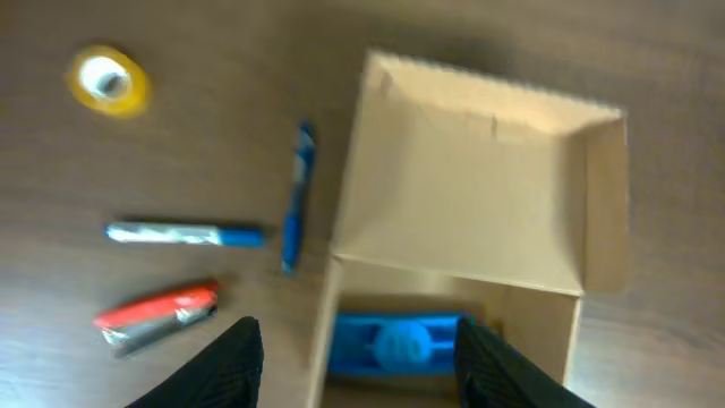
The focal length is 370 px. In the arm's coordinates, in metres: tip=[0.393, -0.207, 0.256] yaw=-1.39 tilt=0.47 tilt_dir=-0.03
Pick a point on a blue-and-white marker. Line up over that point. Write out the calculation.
Blue-and-white marker: pixel (181, 236)
Where the gripper would land: (335, 253)
Gap right in the picture ≈ -0.136 m
Gap up in the picture ≈ 0.003 m
Picture right, in the arm's axes = (cos(yaw), sin(yaw)) = (cos(-1.39), sin(-1.39)) = (0.180, -0.984)
Picture up, in the arm's axes = (-sin(yaw), cos(yaw)) = (0.984, 0.180)
Move = gap right × picture right + gap up × picture up = -0.136 × (0.180, -0.984) + 0.003 × (0.984, 0.180) = (-0.022, 0.134) m
Target = tip + move = (0.393, -0.207) + (-0.022, 0.134) = (0.371, -0.073) m
Length of the move = √((-0.022)² + 0.134²) = 0.136 m
Lined up already (within 0.02 m)? 0.136 ≥ 0.02, so no
